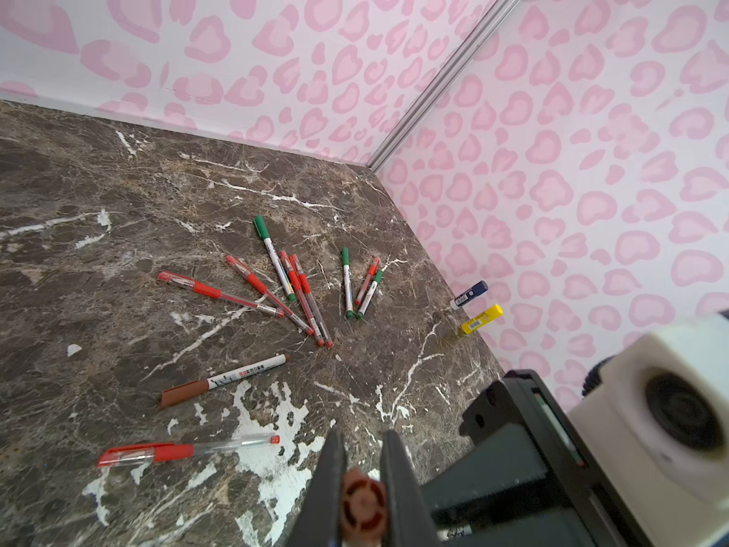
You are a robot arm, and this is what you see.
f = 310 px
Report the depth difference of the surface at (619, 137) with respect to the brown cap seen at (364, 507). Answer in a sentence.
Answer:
Relative to the camera, the surface at (619, 137) is deeper than the brown cap seen at (364, 507) by 567mm.
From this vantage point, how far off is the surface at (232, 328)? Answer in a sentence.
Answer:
The range from the camera to the surface at (232, 328) is 361mm.
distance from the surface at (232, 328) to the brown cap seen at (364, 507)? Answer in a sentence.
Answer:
The 3D distance between the surface at (232, 328) and the brown cap seen at (364, 507) comes to 331mm.
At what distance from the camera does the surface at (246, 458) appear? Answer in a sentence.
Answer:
The depth at the surface at (246, 458) is 300mm.
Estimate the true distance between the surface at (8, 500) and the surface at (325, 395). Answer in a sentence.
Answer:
The 3D distance between the surface at (8, 500) and the surface at (325, 395) comes to 271mm.
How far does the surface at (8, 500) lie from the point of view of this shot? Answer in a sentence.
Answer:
Looking through the camera, the surface at (8, 500) is about 197mm away.
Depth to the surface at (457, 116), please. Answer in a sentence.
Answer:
Relative to the camera, the surface at (457, 116) sits at a depth of 805mm.
